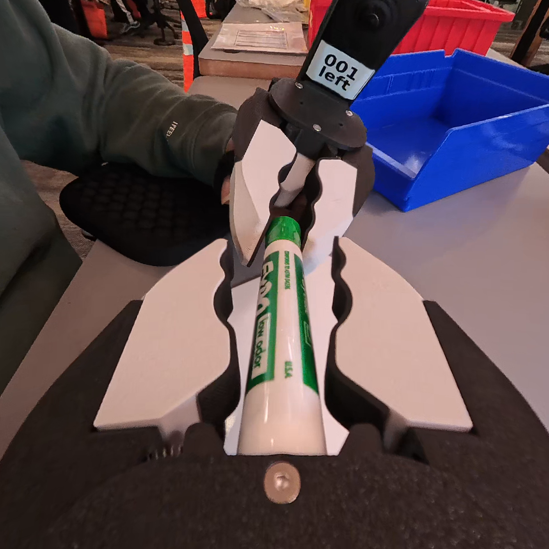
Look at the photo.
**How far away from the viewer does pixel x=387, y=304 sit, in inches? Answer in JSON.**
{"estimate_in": 3.6}

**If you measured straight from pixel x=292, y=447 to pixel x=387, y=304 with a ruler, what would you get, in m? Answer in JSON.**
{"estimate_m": 0.046}

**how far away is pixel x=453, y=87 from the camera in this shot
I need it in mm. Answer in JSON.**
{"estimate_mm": 502}

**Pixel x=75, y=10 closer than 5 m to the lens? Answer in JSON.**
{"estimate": true}

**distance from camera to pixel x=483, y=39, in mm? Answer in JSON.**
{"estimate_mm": 647}

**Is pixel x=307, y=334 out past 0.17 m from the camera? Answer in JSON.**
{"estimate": false}

